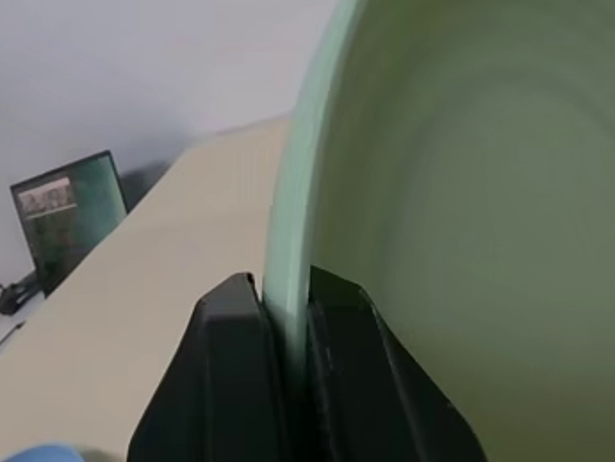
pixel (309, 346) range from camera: 0.077 meters
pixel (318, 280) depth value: 0.083 meters
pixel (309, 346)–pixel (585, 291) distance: 0.113 meters
